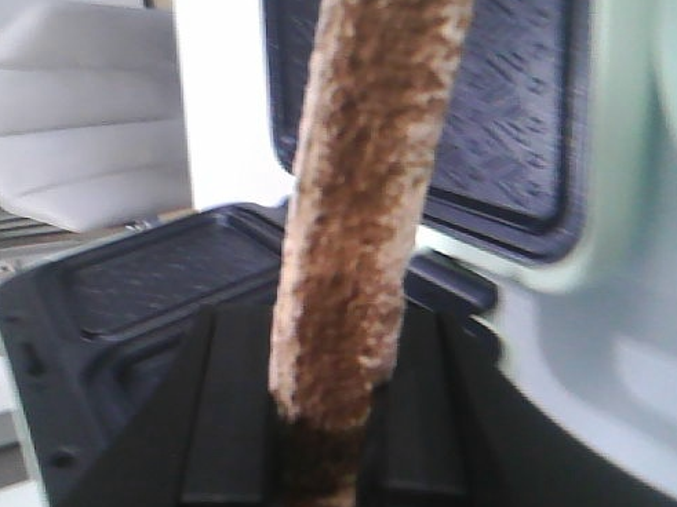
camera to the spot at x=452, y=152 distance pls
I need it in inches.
11.6
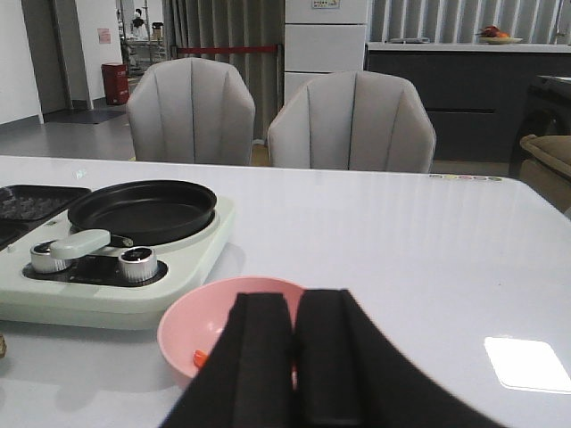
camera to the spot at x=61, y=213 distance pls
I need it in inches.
21.0
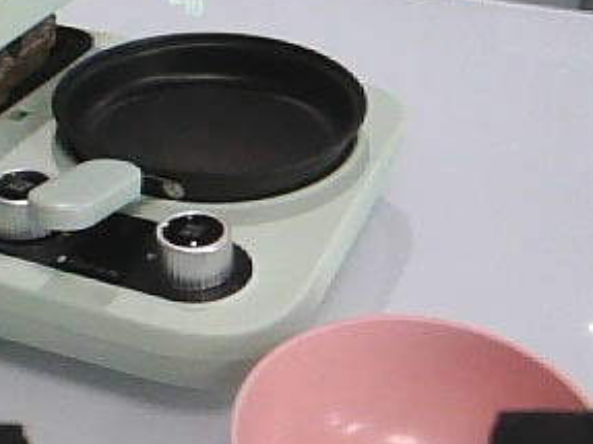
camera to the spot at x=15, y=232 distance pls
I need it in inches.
17.3
